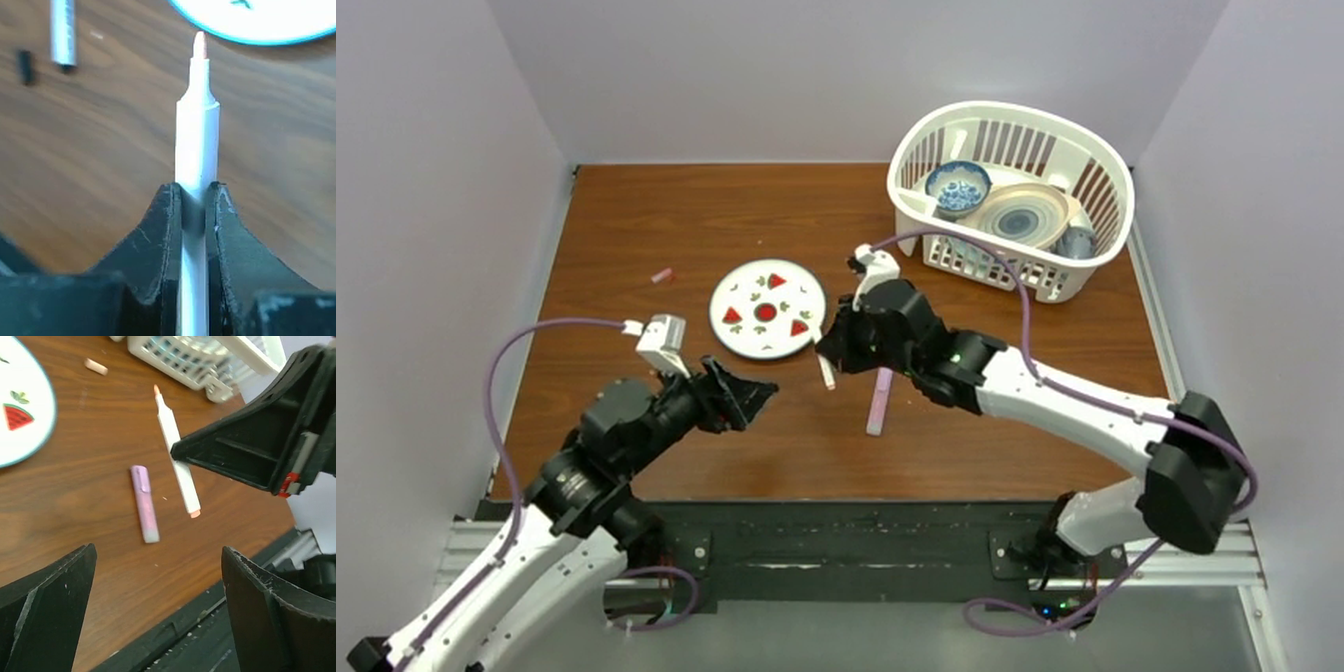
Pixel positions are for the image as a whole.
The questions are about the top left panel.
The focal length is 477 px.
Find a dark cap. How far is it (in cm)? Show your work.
Pixel: (26, 65)
Edges: (23, 50), (29, 86)
Size in the image = √((29 − 23)² + (86 − 50)²) = 36 px
Real size ≈ 3.2 cm
Depth = focal length × real size ÷ size in the image = 477 × 3.2 ÷ 36 = 42.4 cm
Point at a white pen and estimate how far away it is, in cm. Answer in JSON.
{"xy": [196, 126], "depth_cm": 13.6}
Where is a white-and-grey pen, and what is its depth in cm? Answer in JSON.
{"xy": [60, 9], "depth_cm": 39.3}
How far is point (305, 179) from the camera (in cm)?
30.2
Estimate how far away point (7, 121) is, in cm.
42.5
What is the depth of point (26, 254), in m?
0.405
